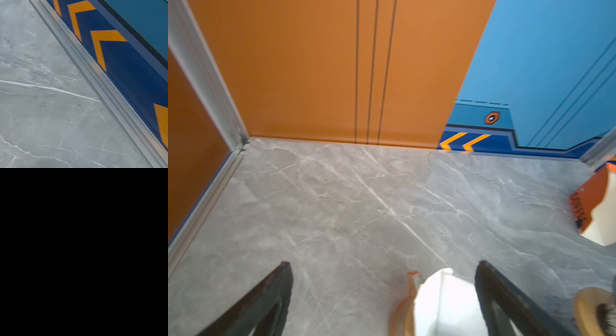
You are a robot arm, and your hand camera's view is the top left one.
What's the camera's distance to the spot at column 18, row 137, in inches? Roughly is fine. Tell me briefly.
The camera is separated from the spot at column 18, row 137 by 14 inches.
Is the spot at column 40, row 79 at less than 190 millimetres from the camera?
No
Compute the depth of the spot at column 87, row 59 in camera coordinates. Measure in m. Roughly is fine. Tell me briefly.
From the viewpoint of this photo, the spot at column 87, row 59 is 0.51 metres away.
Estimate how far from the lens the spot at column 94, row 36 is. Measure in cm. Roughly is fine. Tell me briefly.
From the lens, the spot at column 94, row 36 is about 51 centimetres away.
